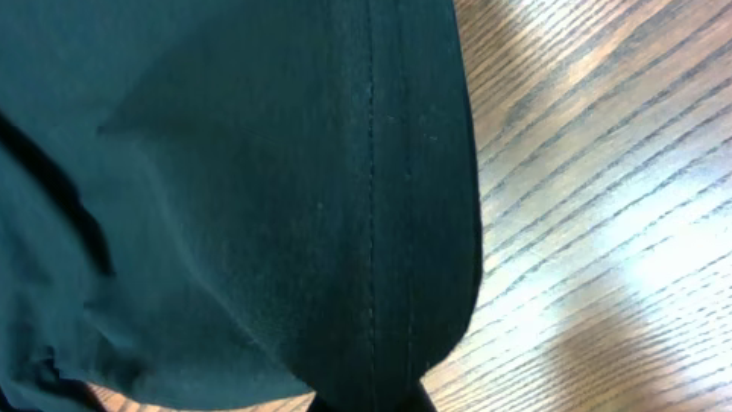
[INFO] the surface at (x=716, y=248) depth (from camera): 20.1 centimeters
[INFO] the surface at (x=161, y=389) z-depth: 31.6 centimeters
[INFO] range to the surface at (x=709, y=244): 20.1 centimeters
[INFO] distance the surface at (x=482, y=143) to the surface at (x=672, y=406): 15.8 centimeters
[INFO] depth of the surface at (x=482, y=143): 21.2 centimeters
